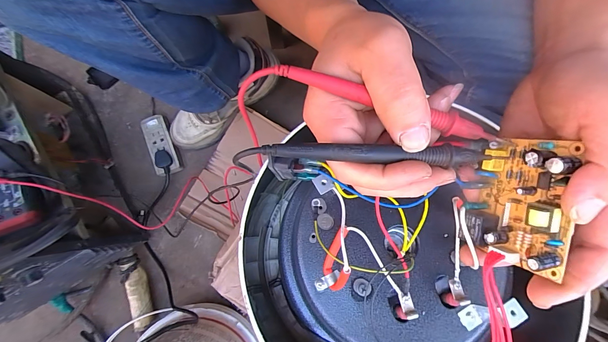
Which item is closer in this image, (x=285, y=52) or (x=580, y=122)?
(x=580, y=122)

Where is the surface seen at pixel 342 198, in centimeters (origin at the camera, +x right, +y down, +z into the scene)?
(3.2, 2.3, 24.5)

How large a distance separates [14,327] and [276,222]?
0.65 m

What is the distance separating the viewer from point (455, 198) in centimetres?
24.6

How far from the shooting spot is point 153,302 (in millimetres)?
601

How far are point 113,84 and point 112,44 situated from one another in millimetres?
490

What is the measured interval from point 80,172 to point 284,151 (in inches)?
25.69

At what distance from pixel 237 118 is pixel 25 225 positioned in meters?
0.38

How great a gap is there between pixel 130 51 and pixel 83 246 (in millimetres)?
310

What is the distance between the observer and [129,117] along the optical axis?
2.218 feet

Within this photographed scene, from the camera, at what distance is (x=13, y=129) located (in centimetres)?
45.2

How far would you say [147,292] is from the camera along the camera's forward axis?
23.74 inches

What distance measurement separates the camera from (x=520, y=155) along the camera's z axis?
0.18 metres

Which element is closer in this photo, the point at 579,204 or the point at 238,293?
the point at 579,204

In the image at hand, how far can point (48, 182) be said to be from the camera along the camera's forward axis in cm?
41.3

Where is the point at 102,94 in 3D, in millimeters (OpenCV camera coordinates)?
(-463, -177, 679)

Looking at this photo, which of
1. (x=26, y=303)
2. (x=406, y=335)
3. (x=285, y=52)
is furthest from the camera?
(x=285, y=52)

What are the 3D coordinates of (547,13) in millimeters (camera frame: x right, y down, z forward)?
(171, -111, 208)

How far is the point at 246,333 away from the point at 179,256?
21.8cm

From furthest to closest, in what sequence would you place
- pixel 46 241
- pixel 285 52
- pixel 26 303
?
pixel 285 52, pixel 26 303, pixel 46 241

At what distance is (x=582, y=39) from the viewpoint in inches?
6.91

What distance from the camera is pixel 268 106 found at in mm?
679
